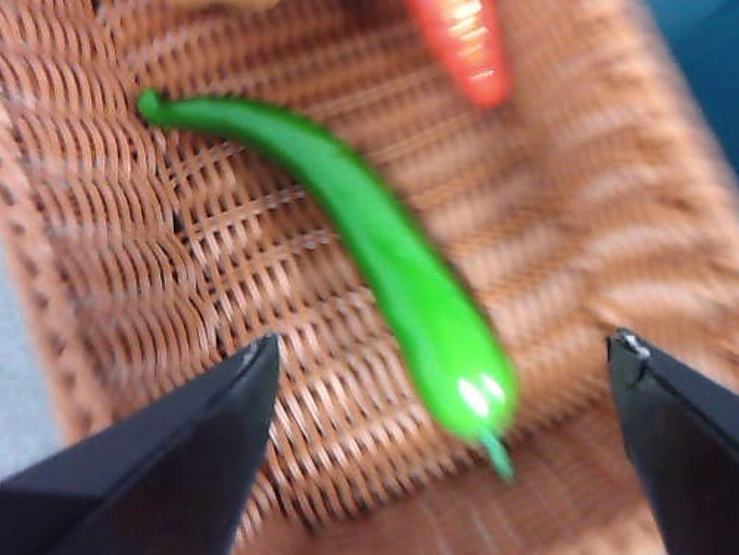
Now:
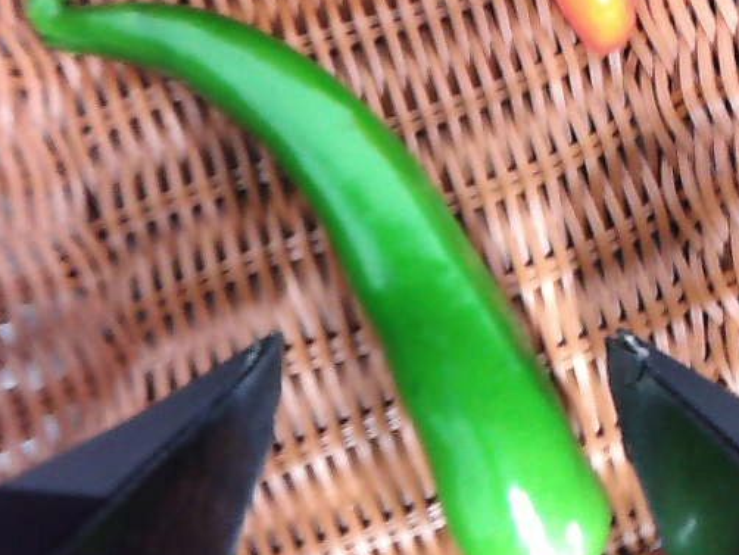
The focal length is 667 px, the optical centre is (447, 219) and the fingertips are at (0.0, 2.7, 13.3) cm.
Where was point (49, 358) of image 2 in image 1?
[160, 312]
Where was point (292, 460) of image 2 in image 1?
[316, 379]
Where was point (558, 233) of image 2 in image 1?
[480, 221]
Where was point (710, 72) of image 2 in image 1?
[550, 116]
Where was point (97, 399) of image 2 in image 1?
[189, 340]
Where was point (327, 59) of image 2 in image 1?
[323, 122]
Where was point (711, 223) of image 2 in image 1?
[570, 207]
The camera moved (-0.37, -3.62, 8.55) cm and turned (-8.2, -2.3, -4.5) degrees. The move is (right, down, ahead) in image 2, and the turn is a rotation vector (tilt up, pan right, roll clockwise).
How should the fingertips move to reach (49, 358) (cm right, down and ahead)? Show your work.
Match in image 1: (160, 312)
Lens distortion: small
Corrected for the turn = (160, 312) rotated by (8.2, 2.3, 4.5) degrees = (191, 194)
Shift in y = 194 - 358 = -164 px
Pixels from centre = 194 - 219 = -25 px
Depth = (focal length * move down - pixels from centre * move ahead) / shift = (667 * (-3.62) - (-25) * 8.55) / (-164) = (-2414.54 - (-213.75)) / (-164) = -2200.79 / (-164) = 13.4 cm
Right of the camera = (x - centre x) * depth / focal length = (49 - 447) * 13.4 / 667 = -8.0 cm
Down from the camera = (y - centre y) * depth / focal length = (358 - 219) * 13.4 / 667 = 2.8 cm
Offset = (right, down, depth) - fingertips = (-8.0, 2.8, 13.4) - (0.0, 2.7, 13.3) = (-8.0, 0.1, 0.1) cm
Between the fingers? no
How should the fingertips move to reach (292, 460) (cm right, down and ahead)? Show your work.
Match in image 1: (316, 379)
Lens distortion: small
Corrected for the turn = (316, 379) rotated by (8.2, 2.3, 4.5) degrees = (338, 271)
Shift in y = 271 - 460 = -189 px
Pixels from centre = 271 - 219 = 52 px
Depth = (focal length * move down - pixels from centre * move ahead) / shift = (667 * (-3.62) - 52 * 8.55) / (-189) = (-2414.54 - 444.6) / (-189) = -2859.14 / (-189) = 15.1 cm
Right of the camera = (x - centre x) * depth / focal length = (292 - 447) * 15.1 / 667 = -3.5 cm
Down from the camera = (y - centre y) * depth / focal length = (460 - 219) * 15.1 / 667 = 5.5 cm
Offset = (right, down, depth) - fingertips = (-3.5, 5.5, 15.1) - (0.0, 2.7, 13.3) = (-3.5, 2.8, 1.8) cm
Between the fingers? no
